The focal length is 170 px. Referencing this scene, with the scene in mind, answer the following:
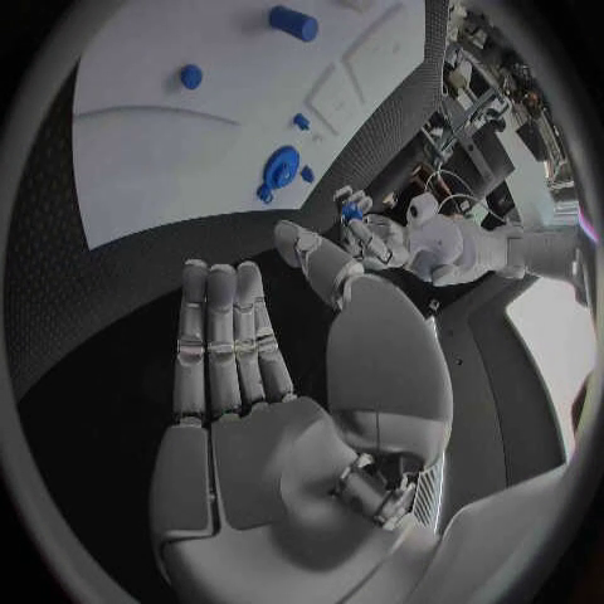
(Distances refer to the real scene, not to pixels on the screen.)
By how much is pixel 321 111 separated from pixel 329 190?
0.266 meters

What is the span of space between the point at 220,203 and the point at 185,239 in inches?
2.63

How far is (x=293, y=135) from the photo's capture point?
0.187 metres

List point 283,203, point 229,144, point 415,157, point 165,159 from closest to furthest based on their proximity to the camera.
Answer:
point 165,159
point 229,144
point 283,203
point 415,157

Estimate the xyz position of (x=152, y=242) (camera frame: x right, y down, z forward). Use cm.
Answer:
(-18.0, -5.9, 16.1)

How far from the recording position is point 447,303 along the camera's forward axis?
7.055ft

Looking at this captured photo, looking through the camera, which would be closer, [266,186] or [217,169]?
[217,169]

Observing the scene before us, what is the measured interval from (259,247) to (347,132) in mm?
290

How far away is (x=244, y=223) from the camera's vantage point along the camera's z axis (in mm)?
291

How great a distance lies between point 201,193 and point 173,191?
0.038m

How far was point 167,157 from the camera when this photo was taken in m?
0.104

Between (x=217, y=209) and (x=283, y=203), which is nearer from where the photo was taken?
(x=217, y=209)

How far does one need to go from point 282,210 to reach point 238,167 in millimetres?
180

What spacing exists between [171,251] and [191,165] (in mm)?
115

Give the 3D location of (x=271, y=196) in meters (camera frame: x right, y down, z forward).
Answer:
(-0.040, -0.128, 0.239)

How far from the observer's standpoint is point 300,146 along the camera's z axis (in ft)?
0.702

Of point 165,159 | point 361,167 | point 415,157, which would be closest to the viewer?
point 165,159

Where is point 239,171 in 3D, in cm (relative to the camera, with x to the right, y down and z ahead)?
(-7.3, -13.1, 18.4)

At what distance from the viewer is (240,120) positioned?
0.390 feet

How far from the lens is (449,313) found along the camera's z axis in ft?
6.769

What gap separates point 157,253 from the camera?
0.592 ft

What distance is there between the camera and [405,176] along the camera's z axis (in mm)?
1105

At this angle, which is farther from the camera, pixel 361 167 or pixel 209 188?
pixel 361 167
